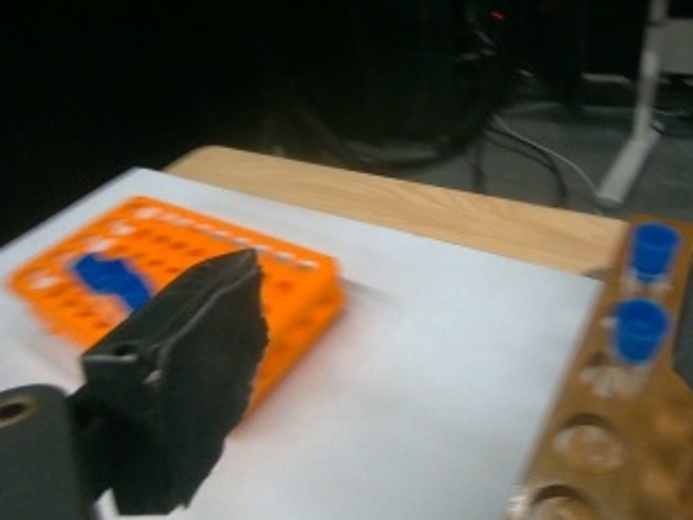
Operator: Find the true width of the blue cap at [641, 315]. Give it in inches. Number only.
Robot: 0.6
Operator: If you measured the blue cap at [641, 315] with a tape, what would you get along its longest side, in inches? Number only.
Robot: 0.8
